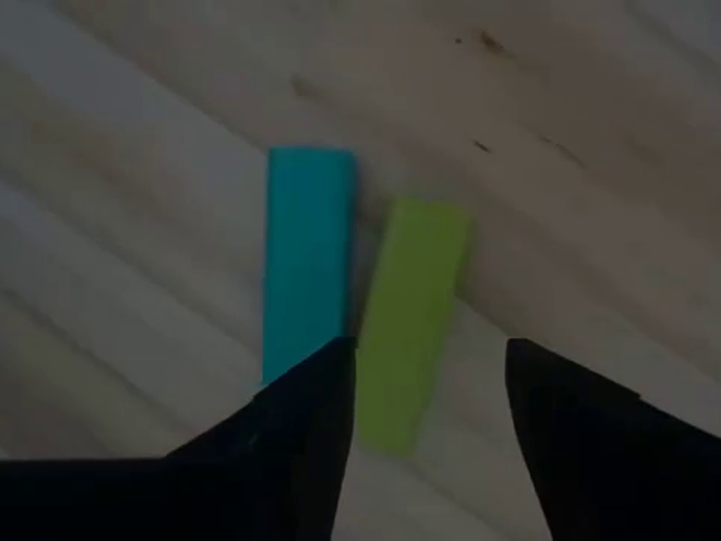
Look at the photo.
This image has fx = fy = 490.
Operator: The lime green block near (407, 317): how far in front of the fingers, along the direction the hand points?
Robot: 3.7 centimetres ahead.
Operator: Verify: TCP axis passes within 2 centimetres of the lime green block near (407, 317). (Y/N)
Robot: Y
